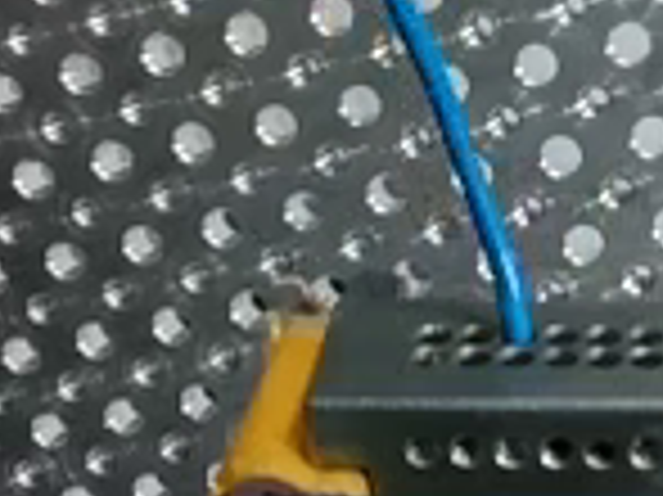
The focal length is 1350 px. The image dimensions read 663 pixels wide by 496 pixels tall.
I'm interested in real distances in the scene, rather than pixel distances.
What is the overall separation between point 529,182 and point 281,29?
0.062 metres

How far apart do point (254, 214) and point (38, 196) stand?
0.052 meters

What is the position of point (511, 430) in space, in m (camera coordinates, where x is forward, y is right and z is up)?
(0.114, 0.015, -0.016)

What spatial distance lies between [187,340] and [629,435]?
22.2 centimetres

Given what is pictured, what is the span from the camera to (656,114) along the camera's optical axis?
0.275m

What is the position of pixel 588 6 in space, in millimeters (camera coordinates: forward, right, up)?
(274, 52, 50)

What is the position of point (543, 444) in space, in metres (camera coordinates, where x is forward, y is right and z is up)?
(0.114, 0.018, -0.017)

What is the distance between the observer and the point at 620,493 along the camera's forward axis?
0.114m

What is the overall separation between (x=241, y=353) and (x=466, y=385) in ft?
0.691

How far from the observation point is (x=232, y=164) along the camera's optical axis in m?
0.309

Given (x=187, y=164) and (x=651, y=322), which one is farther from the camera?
(x=187, y=164)

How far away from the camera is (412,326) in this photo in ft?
0.411

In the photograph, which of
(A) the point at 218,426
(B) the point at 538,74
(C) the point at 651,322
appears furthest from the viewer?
(A) the point at 218,426

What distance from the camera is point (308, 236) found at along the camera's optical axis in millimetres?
308

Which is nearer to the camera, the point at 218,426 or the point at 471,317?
the point at 471,317

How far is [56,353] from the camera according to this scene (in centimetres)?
33.8

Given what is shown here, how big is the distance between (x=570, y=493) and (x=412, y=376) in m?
0.017

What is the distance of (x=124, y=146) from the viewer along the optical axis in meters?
0.318

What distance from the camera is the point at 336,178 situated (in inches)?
11.90

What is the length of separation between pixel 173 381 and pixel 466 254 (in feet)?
0.262

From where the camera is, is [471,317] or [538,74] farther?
[538,74]

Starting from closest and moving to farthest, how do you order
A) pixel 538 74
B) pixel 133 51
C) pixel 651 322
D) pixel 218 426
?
pixel 651 322, pixel 538 74, pixel 133 51, pixel 218 426

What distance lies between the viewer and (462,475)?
117mm
